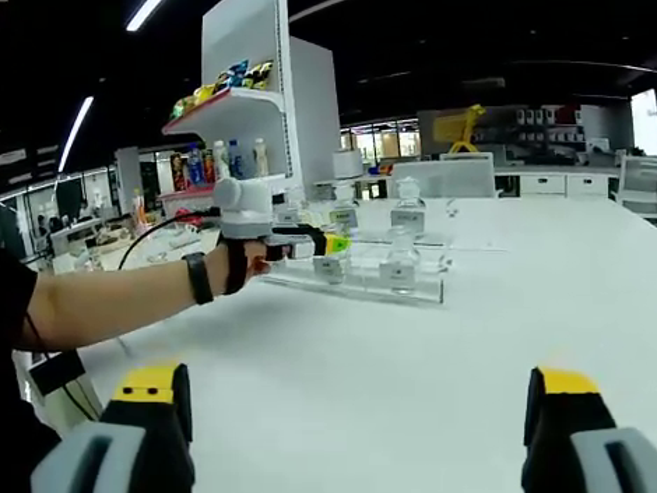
Which is closer to where the photo was taken from, the point at x=290, y=454 or the table at x=459, y=369? (Use can't see it if it's out of view.) -> The point at x=290, y=454
Depth-wise, which is further back, the shelf bottles at x=235, y=159 or the point at x=306, y=83? (Use can't see it if it's out of view.) -> The point at x=306, y=83
What's the depth of the point at x=585, y=245 in this frame? -> About 42.8cm
distance from camera to the point at x=302, y=444? -> About 18.9cm
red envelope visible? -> No
